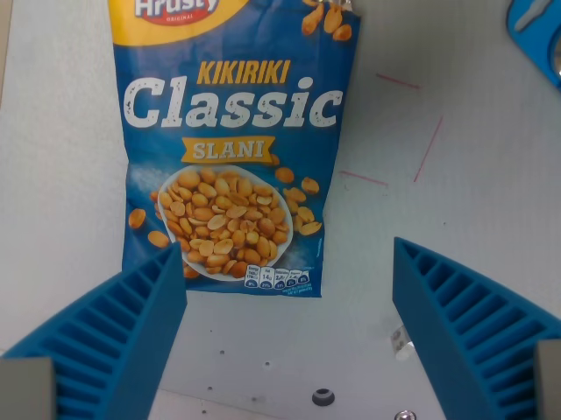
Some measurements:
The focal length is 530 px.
<question>Looking at this photo, what's the depth of the spot at 324,397? (Unit: centimeters)</question>
<answer>About 45.9 centimeters</answer>
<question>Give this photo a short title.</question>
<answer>Snack bag below a gripper</answer>
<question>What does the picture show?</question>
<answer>A blue and yellow bag of peanuts lies on a pale, marked surface between two dark blue gripper fingers, with a few small objects nearby.</answer>
<question>Give the 3D distance separating the spot at pixel 512,138 and the spot at pixel 420,101. (Unit: centimeters)</question>
<answer>About 6.8 centimeters</answer>
<question>So how far is the spot at pixel 223,59 from the spot at 324,397? (Unit: centimeters)</question>
<answer>About 30.1 centimeters</answer>
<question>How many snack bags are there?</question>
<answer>There is one snack bag.</answer>
